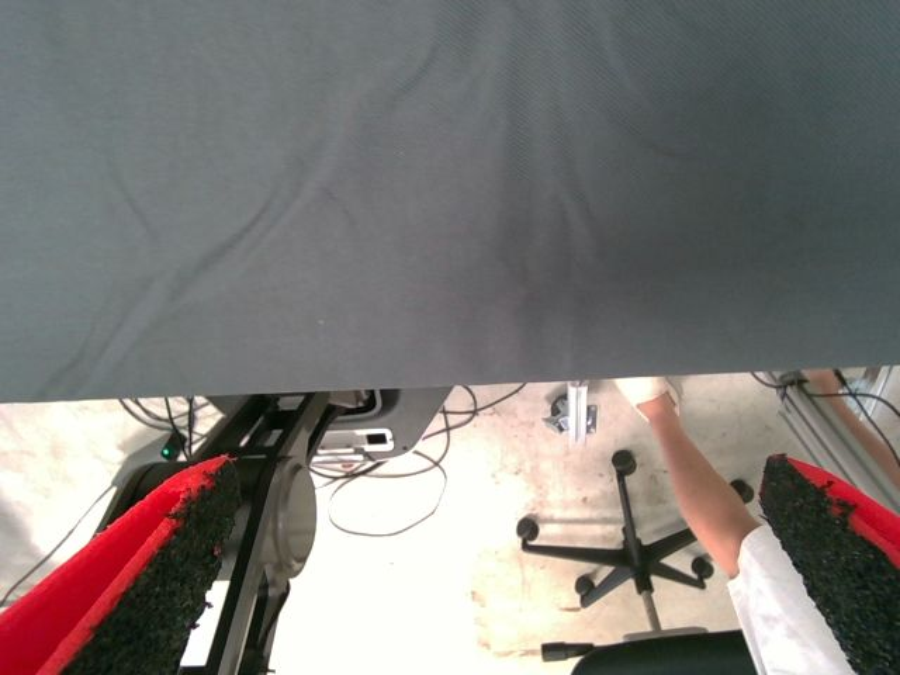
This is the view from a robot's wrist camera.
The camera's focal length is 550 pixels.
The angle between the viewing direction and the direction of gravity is 34 deg.
